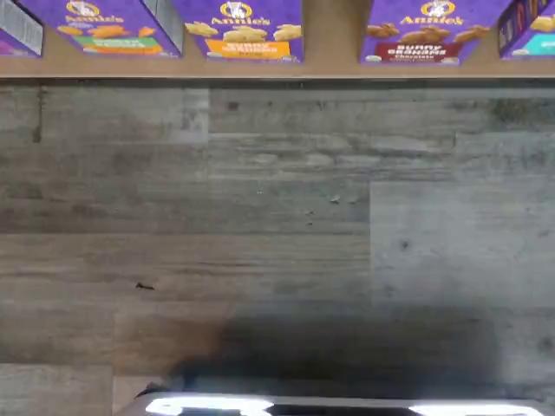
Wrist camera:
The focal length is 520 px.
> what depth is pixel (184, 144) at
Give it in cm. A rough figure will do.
about 81 centimeters
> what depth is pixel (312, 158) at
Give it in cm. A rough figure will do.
about 79 centimeters
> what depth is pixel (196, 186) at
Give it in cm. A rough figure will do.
about 80 centimeters
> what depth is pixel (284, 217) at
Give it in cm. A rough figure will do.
about 79 centimeters
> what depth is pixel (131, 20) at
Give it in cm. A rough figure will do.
about 61 centimeters
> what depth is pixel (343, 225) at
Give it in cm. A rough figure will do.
about 78 centimeters
